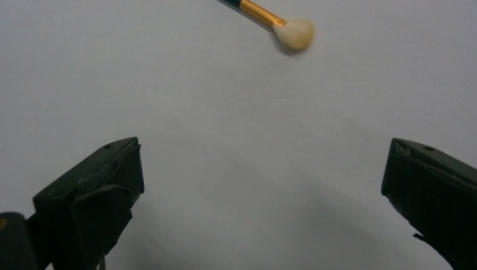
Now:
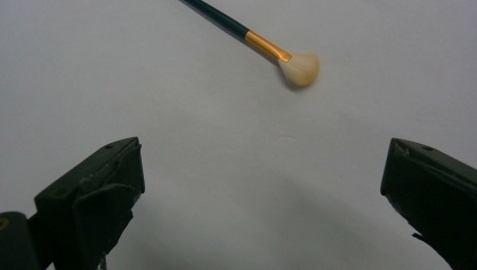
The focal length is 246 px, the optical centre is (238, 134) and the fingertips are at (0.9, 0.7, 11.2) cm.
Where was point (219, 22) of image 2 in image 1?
out of view
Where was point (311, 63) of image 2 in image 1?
[305, 28]
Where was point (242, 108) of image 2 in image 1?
[238, 72]
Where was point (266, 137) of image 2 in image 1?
[262, 99]
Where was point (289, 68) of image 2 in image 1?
[284, 32]
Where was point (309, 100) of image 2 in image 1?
[305, 63]
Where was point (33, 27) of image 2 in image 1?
out of view
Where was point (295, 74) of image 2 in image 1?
[290, 38]
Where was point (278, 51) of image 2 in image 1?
[272, 17]
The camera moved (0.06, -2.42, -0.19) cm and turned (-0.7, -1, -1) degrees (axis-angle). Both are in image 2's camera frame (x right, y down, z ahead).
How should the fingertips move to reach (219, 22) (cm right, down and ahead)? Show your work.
Same point in image 1: out of view, so can't triangulate
Estimated depth ≈ 17.9 cm
Right of the camera ≈ -1.3 cm
Down from the camera ≈ -8.3 cm
Offset = (right, down, depth) - fingertips = (-1.3, -8.3, 17.9) - (0.9, 0.7, 11.2) = (-2.2, -9.0, 6.7) cm
Between the fingers? no
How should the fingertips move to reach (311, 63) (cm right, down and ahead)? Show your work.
Same point in image 1: (305, 28)
Lens distortion: small
Corrected for the turn = (305, 28) rotated by (0.7, 1, 1) degrees = (312, 25)
Shift in y = 25 - 63 = -38 px
Pixels from centre = 25 - 134 = -109 px
Depth = (focal length * move down - pixels from centre * move ahead) / shift = (246 * (-2.42) - (-109) * (-0.19)) / (-38) = (-595.32 - 20.71) / (-38) = -616.03 / (-38) = 16.2 cm
Right of the camera = (x - centre x) * depth / focal length = (311 - 238) * 16.2 / 246 = 4.8 cm
Down from the camera = (y - centre y) * depth / focal length = (63 - 134) * 16.2 / 246 = -4.7 cm
Offset = (right, down, depth) - fingertips = (4.8, -4.7, 16.2) - (0.9, 0.7, 11.2) = (3.9, -5.4, 5.0) cm
Between the fingers? no
